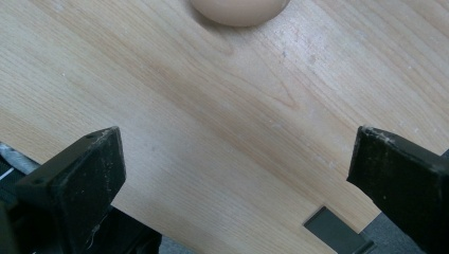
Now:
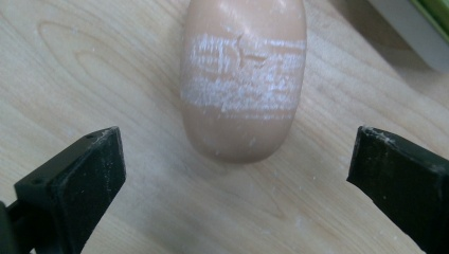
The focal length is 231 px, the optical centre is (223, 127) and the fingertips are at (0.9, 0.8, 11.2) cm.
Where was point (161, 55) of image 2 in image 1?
out of view
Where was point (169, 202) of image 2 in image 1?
[172, 90]
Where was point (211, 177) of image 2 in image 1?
[215, 57]
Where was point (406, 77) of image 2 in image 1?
out of view
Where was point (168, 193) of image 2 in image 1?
[170, 78]
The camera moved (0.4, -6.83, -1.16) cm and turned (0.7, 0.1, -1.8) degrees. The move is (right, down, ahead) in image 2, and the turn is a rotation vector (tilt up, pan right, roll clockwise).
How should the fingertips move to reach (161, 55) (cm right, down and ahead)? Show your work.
In image 1: out of view, so can't triangulate
Estimated depth: about 12.2 cm
Right of the camera = (x - centre x) * depth / focal length = (161 - 223) * 12.2 / 231 = -3.3 cm
Down from the camera = (y - centre y) * depth / focal length = (55 - 127) * 12.2 / 231 = -3.8 cm
From the fingertips = (right, down, depth) - fingertips = (-3.3, -3.8, 12.2) - (0.9, 0.8, 11.2) = (-4.2, -4.6, 1.0) cm
Between the fingers? no
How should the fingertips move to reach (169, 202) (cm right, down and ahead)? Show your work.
In image 1: (172, 90)
Lens distortion: small
Without the rotation = (172, 90) rotated by (-0.7, -0.1, 1.8) degrees = (173, 91)
Shift in y = 91 - 202 = -111 px
Pixels from centre = 91 - 127 = -36 px
Depth = (focal length * move down - pixels from centre * move ahead) / shift = (231 * (-6.83) - (-36) * (-1.16)) / (-111) = (-1577.73 - 41.76) / (-111) = -1619.49 / (-111) = 14.6 cm
Right of the camera = (x - centre x) * depth / focal length = (169 - 223) * 14.6 / 231 = -3.4 cm
Down from the camera = (y - centre y) * depth / focal length = (202 - 127) * 14.6 / 231 = 4.7 cm
From the fingertips = (right, down, depth) - fingertips = (-3.4, 4.7, 14.6) - (0.9, 0.8, 11.2) = (-4.3, 3.9, 3.4) cm
Between the fingers? no
